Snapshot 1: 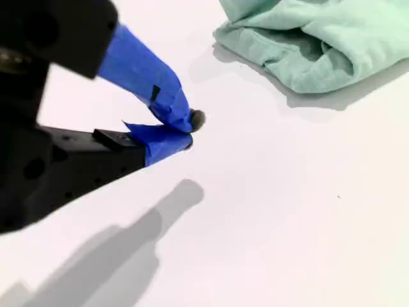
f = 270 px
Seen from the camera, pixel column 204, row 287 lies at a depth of 127 millimetres.
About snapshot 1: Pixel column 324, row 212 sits 135 millimetres from the camera.
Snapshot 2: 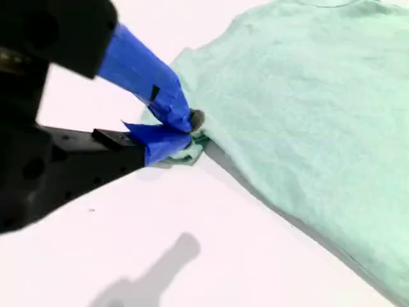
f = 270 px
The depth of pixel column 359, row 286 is 138 millimetres.
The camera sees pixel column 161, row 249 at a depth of 183 millimetres.
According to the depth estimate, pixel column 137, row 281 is 174 millimetres from the camera.
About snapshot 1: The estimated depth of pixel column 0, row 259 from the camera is 178 millimetres.
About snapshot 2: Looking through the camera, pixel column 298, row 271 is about 150 millimetres away.
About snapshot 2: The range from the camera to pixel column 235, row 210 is 185 millimetres.
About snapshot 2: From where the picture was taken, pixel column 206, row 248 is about 174 millimetres away.
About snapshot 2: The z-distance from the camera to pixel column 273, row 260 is 157 millimetres.
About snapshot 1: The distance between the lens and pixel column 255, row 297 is 118 millimetres.
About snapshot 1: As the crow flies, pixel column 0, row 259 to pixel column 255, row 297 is 164 millimetres.
